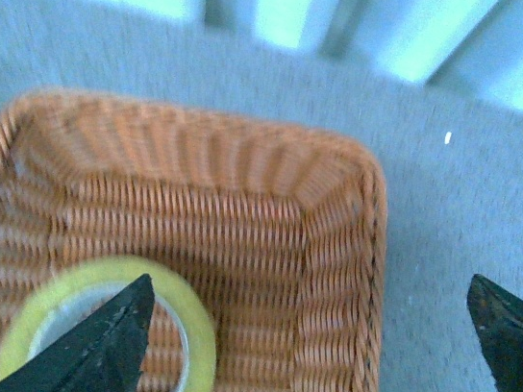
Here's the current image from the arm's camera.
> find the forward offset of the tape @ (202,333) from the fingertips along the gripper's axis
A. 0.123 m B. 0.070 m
B
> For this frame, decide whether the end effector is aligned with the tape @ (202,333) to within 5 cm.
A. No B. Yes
A
